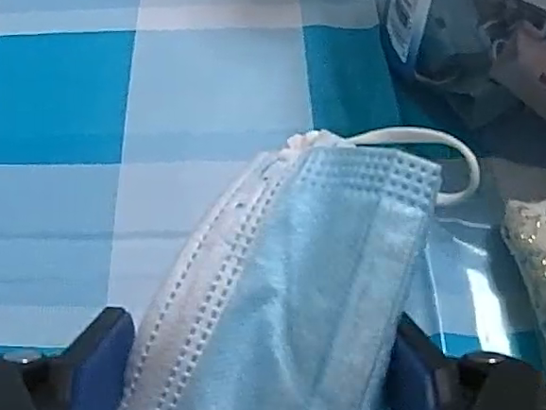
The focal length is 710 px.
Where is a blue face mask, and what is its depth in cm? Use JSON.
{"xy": [251, 407], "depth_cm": 12.7}
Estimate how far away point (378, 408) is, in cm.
12.4
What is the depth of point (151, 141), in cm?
20.4
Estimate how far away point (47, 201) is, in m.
0.19
